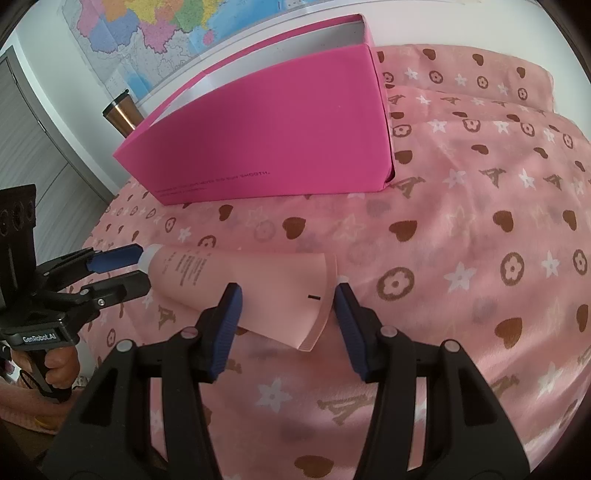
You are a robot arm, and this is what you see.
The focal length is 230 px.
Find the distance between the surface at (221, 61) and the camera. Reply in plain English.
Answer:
11.7 inches from the camera.
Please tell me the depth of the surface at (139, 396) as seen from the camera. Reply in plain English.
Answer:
Close to 1.9 inches.
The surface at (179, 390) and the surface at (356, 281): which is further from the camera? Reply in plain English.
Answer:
The more distant is the surface at (356, 281).
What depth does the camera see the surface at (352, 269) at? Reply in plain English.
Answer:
It's 5.1 inches away.
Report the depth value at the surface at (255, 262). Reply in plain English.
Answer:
The camera is 5.4 inches from the surface at (255, 262).
